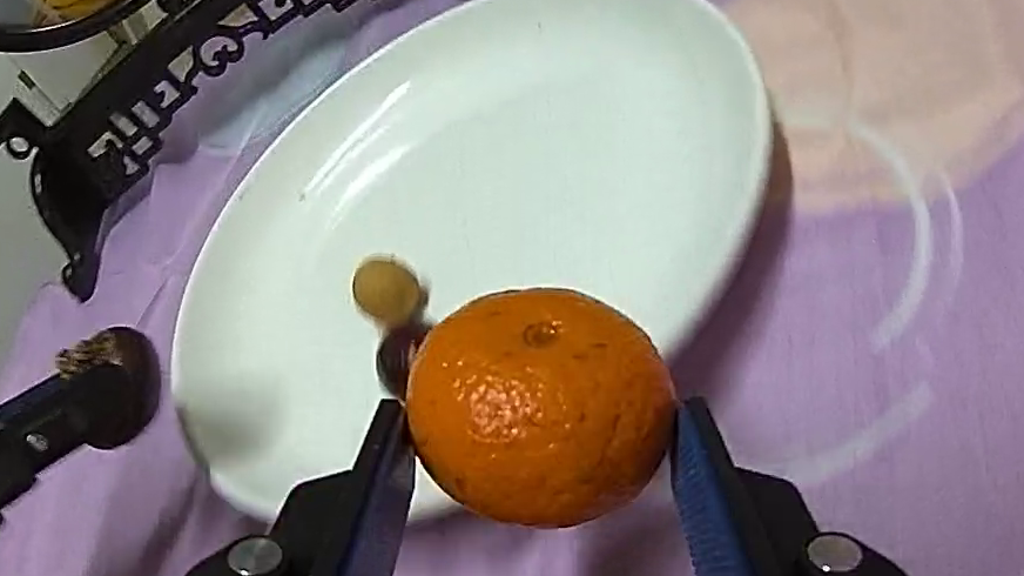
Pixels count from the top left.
[request] What's the actual width across the large orange at x=541, y=399? Roughly is fine.
[reply] 43 mm
[request] How far from the camera would you say the large orange at x=541, y=399 is? Roughly is fine.
[reply] 106 mm
